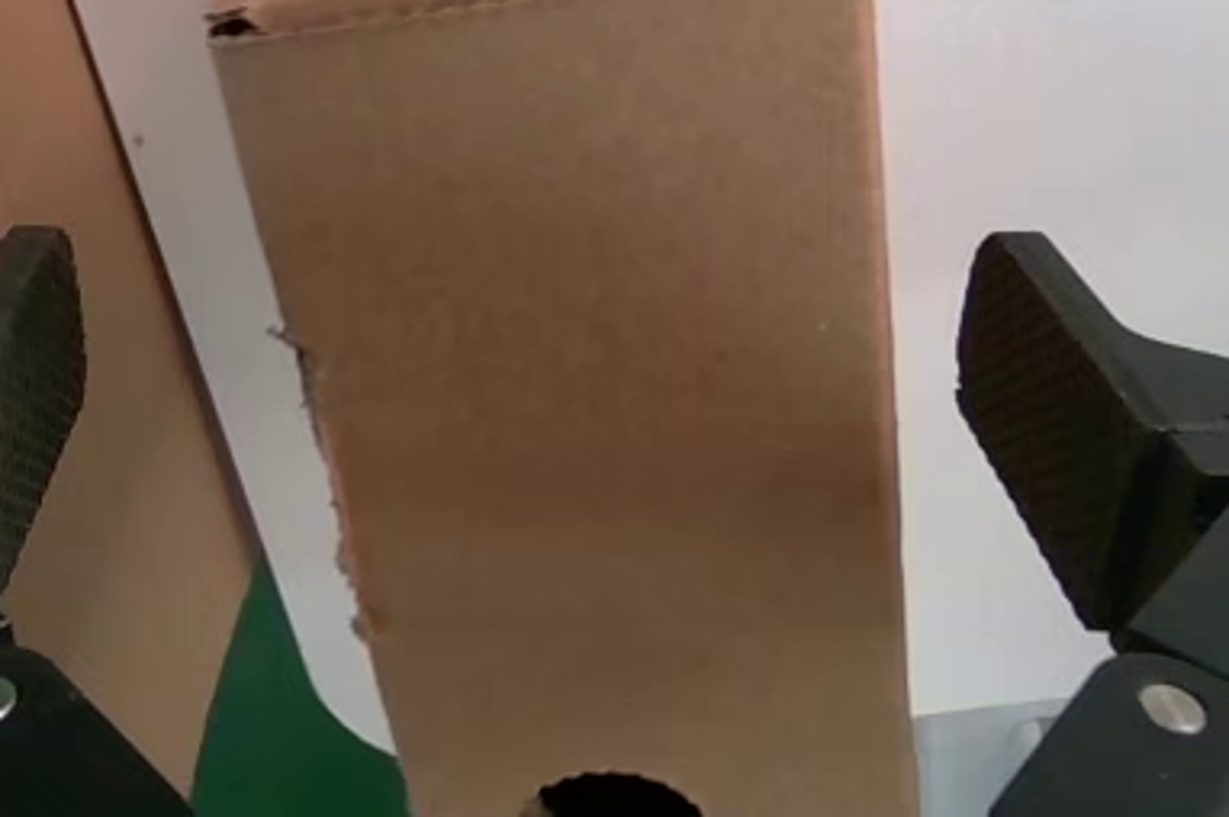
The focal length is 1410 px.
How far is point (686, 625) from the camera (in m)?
0.13
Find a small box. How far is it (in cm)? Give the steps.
Location: (574, 348)
Edge pixels: (275, 290), (885, 257)
Size in the image = √((885 - 275)² + (290 - 257)²) = 611 px
True size ≈ 5.1 cm
Depth = focal length × true size / size in the image = 1410 × 5.1 / 611 = 11.8 cm
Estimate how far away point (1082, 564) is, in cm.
13.2
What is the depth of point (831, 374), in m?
0.12
